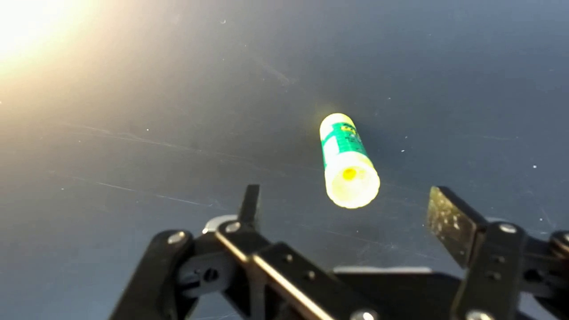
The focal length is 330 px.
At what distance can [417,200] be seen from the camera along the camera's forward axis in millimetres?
318

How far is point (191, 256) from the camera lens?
0.109m

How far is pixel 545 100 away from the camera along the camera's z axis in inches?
10.84

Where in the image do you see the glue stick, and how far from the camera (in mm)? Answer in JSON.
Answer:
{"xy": [344, 142], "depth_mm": 226}

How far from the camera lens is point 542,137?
0.288m

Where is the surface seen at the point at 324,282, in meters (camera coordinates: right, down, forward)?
(0.010, 0.031, 0.082)

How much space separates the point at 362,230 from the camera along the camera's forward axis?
0.335 meters

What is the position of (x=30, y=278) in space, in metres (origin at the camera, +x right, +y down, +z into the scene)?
(-0.302, 0.138, 0.386)

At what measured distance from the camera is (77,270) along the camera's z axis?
0.377 m

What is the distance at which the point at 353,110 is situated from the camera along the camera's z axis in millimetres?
287

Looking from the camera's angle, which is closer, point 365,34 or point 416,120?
point 365,34

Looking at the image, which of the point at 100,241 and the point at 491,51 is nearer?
the point at 491,51

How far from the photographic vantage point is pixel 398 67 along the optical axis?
272 mm

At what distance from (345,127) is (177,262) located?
0.184 meters

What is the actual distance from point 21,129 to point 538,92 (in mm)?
466

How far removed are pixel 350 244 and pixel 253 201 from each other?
0.230 meters

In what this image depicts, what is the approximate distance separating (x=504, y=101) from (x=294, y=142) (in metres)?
0.182

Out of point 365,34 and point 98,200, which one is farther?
point 98,200
